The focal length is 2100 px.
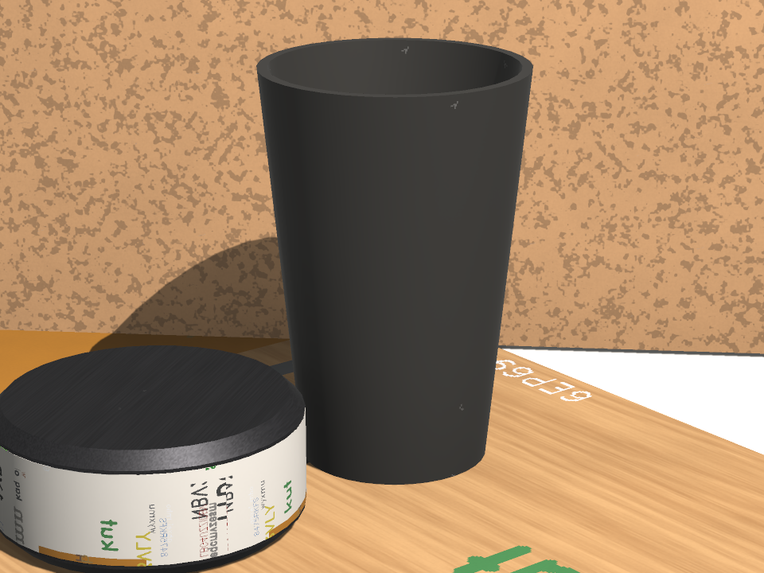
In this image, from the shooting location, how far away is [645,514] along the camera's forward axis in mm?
571

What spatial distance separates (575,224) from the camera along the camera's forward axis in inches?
26.93

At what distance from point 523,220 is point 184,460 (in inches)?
7.79

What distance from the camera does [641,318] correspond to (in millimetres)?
692

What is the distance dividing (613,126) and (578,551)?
0.572 feet

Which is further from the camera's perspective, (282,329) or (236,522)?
(282,329)

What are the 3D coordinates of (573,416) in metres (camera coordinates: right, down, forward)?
(0.058, 0.040, 0.639)

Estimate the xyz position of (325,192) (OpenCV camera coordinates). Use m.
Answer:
(-0.015, -0.025, 0.560)

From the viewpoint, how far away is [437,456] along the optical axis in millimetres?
590

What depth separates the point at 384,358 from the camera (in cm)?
57.4

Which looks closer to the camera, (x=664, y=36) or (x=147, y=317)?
(x=664, y=36)

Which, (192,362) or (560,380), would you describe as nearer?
(192,362)

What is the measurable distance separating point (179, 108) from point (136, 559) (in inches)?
7.90

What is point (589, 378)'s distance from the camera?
0.675 metres

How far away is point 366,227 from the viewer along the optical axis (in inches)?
22.02

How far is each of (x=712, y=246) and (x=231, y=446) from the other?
0.710 feet

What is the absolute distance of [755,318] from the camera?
2.259 feet
